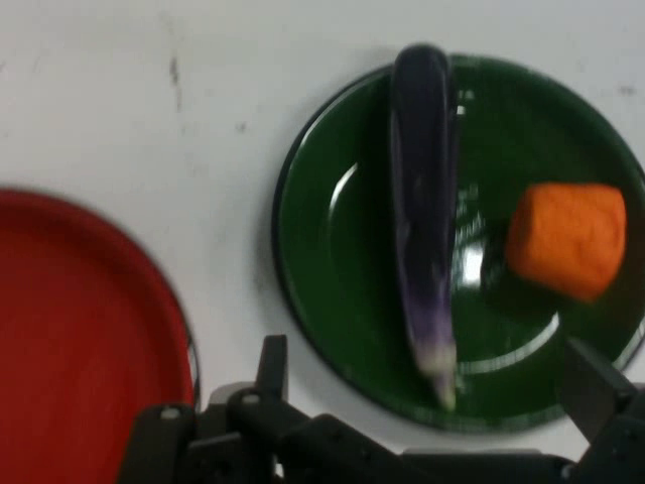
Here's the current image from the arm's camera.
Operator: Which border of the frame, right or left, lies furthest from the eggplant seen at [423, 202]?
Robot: left
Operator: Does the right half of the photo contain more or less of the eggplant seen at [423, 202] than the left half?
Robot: more
